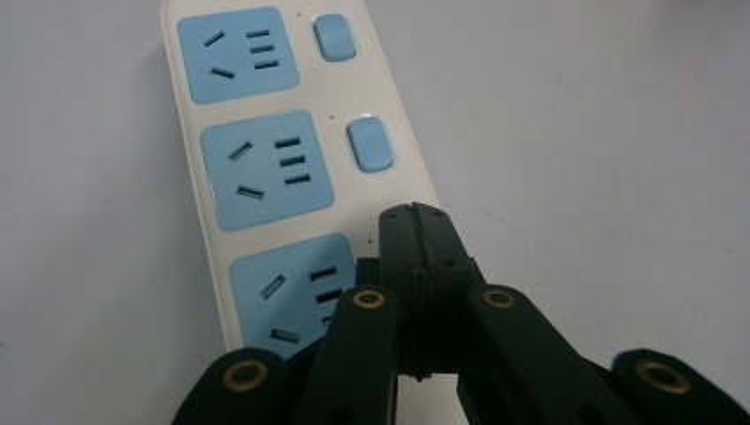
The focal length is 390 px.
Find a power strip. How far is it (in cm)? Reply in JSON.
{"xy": [266, 167], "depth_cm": 11.9}
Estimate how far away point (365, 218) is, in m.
0.12
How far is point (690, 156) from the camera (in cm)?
17.9
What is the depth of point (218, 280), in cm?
11.0
